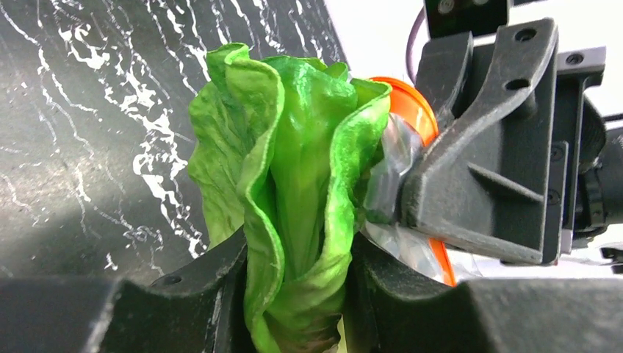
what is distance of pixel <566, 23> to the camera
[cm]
51.9

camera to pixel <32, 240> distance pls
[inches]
9.6

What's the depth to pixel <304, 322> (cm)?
8.8

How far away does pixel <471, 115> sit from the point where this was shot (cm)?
10.5

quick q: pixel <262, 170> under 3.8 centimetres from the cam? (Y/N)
N

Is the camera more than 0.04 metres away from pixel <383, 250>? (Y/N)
Y

